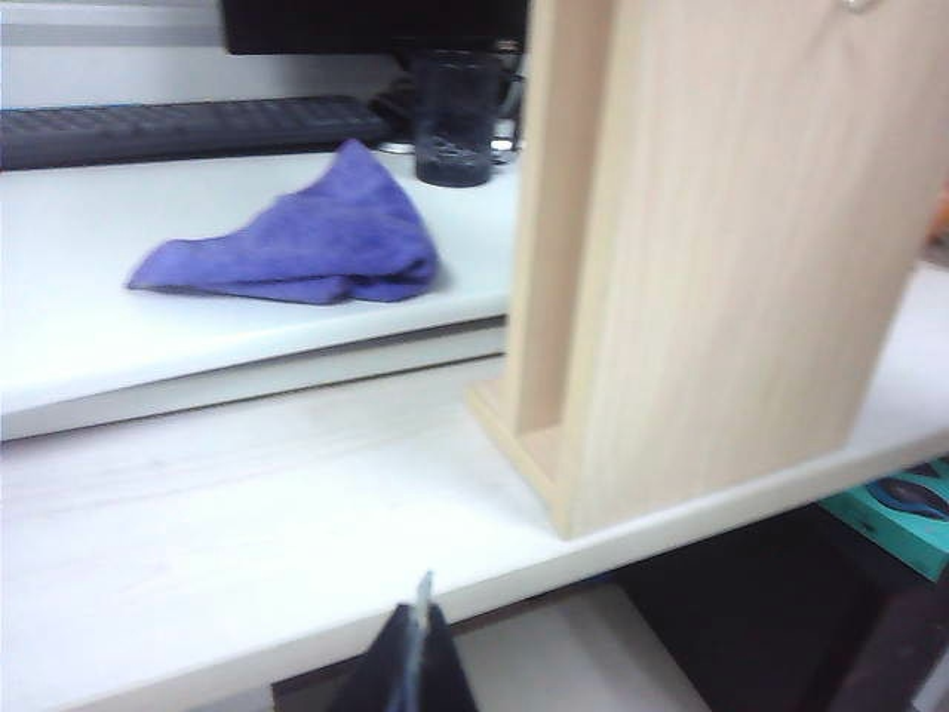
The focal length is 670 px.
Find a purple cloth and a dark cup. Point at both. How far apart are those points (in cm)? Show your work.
Purple cloth: at (334, 241), depth ≈ 38.8 cm
Dark cup: at (455, 82), depth ≈ 54.6 cm
Offset in the image plane ≈ 16.8 cm
Depth offset = 54.6 - 38.8 = 15.8 cm
Distance = √(offset in the image plane² + depth offset²) = √(16.8² + 15.8²) = 23.1 cm
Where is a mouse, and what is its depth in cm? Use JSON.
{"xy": [900, 496], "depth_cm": 77.1}
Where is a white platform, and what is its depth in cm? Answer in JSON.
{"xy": [205, 555], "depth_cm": 30.2}
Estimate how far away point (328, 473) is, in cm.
35.1
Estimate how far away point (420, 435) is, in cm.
38.5
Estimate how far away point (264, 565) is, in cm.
30.0
